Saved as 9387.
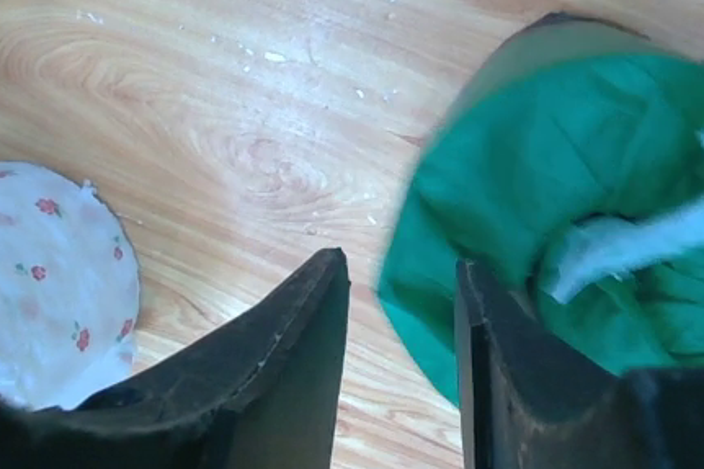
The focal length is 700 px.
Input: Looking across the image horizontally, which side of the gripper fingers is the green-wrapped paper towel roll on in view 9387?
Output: Right.
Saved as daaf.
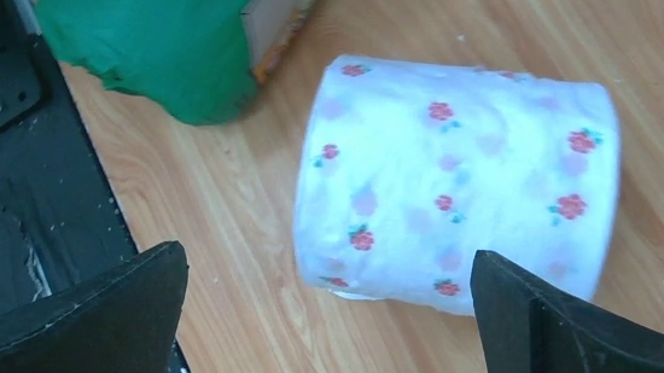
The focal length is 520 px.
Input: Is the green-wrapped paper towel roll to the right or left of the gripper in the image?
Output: Left.
